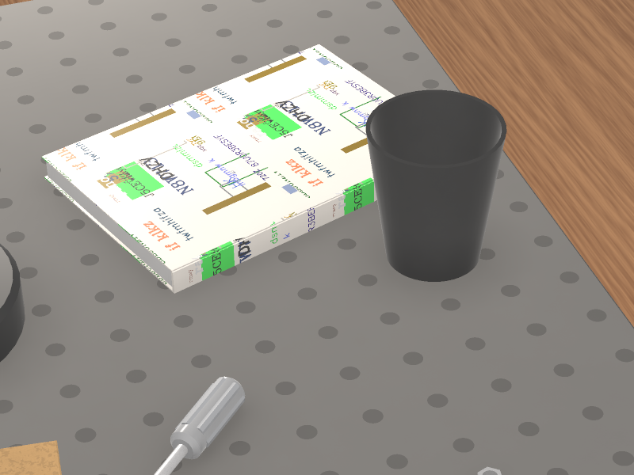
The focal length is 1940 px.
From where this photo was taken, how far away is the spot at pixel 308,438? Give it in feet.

3.7 feet

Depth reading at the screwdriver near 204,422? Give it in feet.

3.6 feet

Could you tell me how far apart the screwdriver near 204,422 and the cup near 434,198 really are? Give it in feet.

0.7 feet

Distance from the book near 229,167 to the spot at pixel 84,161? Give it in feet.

0.3 feet

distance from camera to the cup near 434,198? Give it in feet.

3.9 feet

